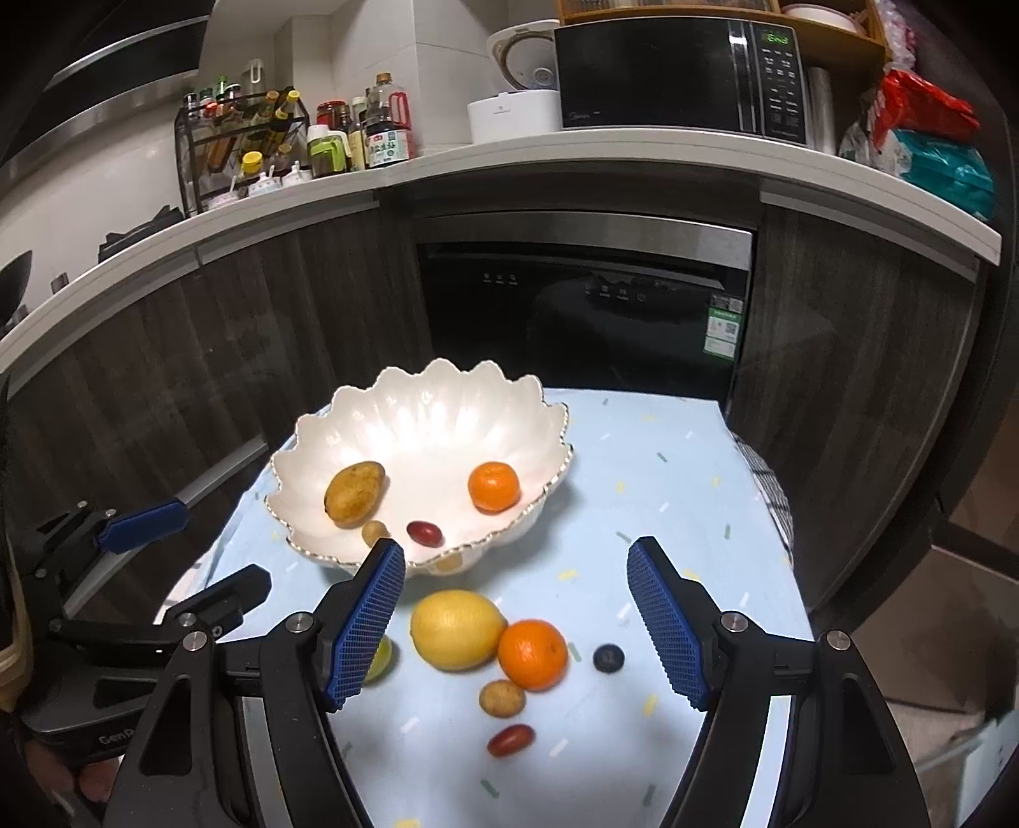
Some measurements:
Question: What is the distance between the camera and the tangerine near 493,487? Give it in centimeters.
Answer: 32.4 centimeters

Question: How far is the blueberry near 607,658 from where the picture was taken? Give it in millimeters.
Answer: 220 millimeters

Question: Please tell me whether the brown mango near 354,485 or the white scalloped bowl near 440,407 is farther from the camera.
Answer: the white scalloped bowl

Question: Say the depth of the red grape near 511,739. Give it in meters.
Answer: 0.180 meters

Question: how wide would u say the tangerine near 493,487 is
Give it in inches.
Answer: 1.8 inches

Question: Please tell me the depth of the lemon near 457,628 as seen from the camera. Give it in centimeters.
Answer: 21.4 centimeters

